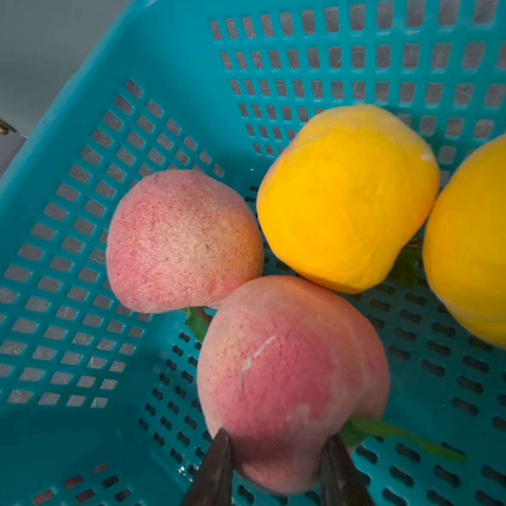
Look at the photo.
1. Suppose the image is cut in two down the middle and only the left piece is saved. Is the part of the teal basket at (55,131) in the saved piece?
yes
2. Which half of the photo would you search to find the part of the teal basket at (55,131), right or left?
left
